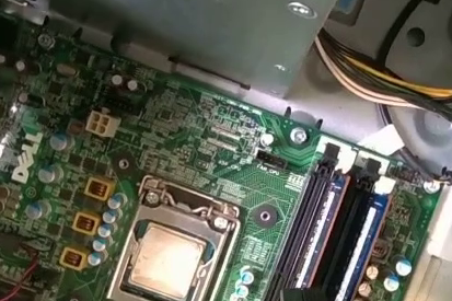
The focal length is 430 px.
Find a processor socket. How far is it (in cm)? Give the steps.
Pixel: (181, 241)
Opposite edges: (127, 239), (223, 271)
Size in pixels = √((223 − 127)² + (271 − 239)²) = 101 px
True size ≈ 5.0 cm
Depth = focal length × true size ÷ size in pixels = 430 × 5.0 ÷ 101 = 21.3 cm
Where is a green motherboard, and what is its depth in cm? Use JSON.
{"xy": [68, 137], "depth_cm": 21.2}
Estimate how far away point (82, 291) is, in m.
0.216
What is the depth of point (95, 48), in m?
0.211
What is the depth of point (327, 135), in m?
0.217
